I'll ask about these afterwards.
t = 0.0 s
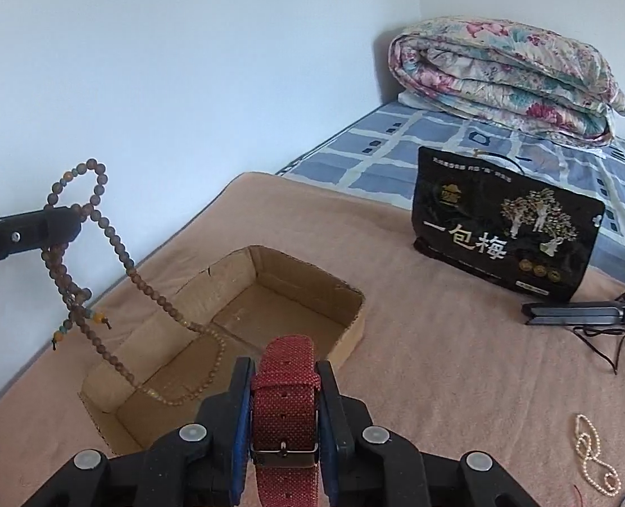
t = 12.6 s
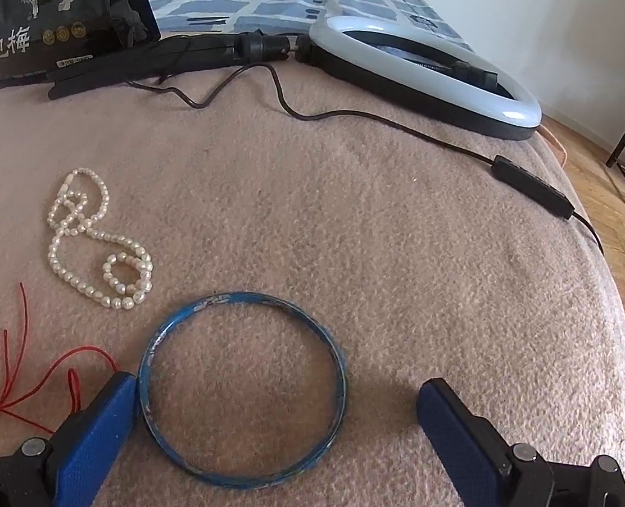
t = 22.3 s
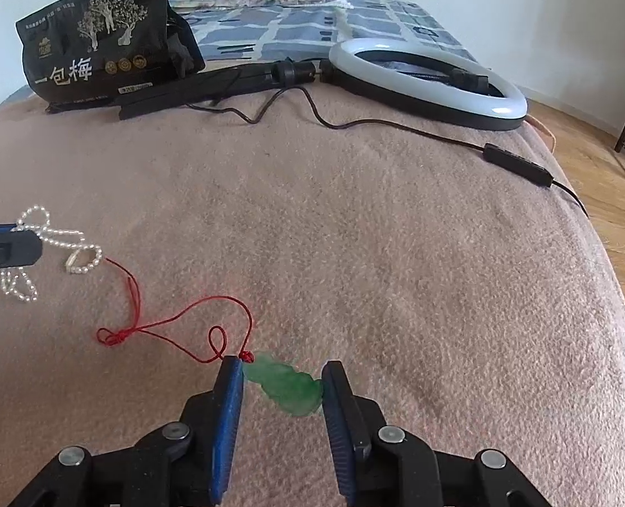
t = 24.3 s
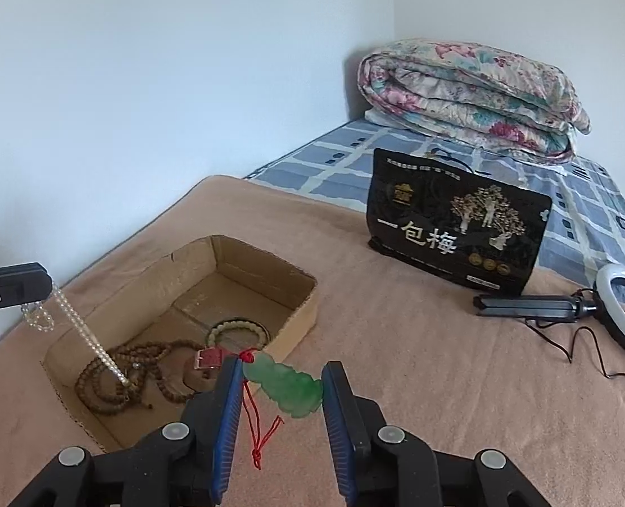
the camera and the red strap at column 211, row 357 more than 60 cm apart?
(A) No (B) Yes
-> (A)
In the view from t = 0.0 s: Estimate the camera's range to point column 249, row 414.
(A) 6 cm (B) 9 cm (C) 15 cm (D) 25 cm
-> (B)
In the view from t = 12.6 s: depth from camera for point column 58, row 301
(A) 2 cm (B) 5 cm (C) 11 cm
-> (C)
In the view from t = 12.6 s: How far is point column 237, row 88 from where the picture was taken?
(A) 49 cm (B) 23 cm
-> (B)
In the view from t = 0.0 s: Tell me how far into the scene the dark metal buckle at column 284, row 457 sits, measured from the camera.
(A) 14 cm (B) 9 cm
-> (B)
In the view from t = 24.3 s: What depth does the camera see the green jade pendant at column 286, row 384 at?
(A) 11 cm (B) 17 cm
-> (A)
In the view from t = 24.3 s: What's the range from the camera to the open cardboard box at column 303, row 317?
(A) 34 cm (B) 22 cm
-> (A)
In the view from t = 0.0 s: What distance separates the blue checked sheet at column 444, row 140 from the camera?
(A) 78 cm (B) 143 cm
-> (A)
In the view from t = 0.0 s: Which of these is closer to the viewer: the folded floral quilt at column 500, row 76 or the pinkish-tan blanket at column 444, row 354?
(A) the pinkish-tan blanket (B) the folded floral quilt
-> (A)
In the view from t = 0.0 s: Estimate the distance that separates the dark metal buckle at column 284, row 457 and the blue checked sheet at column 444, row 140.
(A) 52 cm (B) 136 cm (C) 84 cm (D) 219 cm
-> (C)
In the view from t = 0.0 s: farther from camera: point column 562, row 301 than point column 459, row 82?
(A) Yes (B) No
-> (B)
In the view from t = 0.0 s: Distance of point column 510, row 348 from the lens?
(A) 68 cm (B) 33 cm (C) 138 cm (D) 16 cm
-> (B)
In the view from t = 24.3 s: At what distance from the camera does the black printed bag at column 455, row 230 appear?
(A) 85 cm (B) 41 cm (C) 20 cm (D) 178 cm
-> (B)
